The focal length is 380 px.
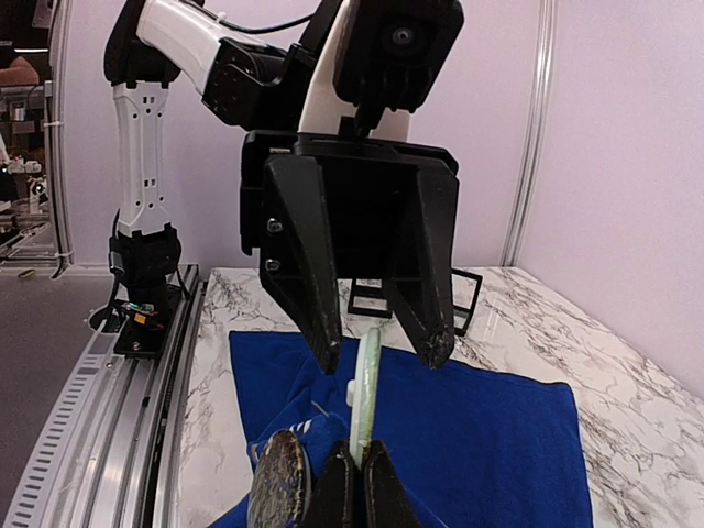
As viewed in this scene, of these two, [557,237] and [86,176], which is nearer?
[86,176]

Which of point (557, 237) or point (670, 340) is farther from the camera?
point (557, 237)

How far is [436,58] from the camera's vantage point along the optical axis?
0.112 meters

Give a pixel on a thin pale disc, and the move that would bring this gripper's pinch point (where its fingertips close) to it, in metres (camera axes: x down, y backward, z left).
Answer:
(367, 380), offset (-0.023, 0.001, -0.002)

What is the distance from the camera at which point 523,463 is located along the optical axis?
1.013 feet

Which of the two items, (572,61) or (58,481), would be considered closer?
(58,481)

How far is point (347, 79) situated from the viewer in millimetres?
119

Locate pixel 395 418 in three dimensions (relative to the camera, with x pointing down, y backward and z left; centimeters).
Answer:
(16.2, -36.5, -4.3)

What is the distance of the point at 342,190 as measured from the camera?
0.509 ft

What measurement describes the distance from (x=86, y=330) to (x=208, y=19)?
17.71 inches

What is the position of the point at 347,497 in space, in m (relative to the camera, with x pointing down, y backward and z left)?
(0.045, -0.063, 0.001)

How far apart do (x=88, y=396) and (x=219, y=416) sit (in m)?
0.168

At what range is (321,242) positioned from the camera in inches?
4.84

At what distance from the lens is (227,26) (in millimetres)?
276

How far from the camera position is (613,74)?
552 millimetres

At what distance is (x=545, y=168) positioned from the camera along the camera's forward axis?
0.772m

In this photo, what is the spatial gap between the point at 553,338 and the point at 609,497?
32.2cm

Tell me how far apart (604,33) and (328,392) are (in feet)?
2.724
